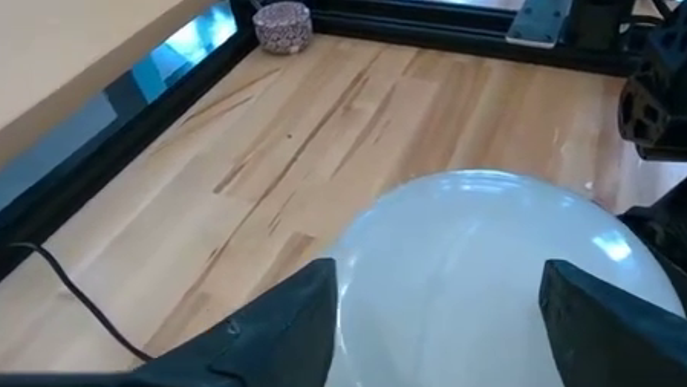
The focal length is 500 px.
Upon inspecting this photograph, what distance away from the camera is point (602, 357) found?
0.076 metres

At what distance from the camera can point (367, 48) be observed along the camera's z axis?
54.2cm

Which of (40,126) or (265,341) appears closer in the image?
(265,341)

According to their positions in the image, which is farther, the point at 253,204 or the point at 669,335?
the point at 253,204

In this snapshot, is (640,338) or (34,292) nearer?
(640,338)

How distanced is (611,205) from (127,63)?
42.7cm

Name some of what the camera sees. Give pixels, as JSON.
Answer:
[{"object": "white globe", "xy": [478, 302]}]

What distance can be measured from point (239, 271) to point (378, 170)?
0.137 metres

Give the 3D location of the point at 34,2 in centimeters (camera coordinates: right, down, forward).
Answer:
(-31.1, -19.3, 52.4)

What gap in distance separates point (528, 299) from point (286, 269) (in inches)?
9.74

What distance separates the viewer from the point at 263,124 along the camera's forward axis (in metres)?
0.466

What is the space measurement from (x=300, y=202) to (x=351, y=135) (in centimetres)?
8.7

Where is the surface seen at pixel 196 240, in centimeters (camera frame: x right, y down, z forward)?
(-10.9, 3.6, 38.1)

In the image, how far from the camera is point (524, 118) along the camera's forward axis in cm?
43.4

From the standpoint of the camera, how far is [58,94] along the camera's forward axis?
41.4 cm

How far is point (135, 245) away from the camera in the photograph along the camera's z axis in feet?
1.268

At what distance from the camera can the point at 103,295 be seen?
1.184 feet

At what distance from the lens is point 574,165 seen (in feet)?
1.269
